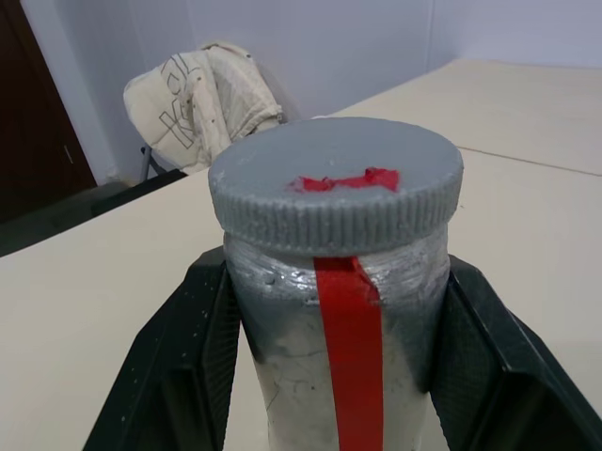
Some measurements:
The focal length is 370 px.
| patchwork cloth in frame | N |
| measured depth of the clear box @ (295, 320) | clear box not visible |
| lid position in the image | (337, 184) |
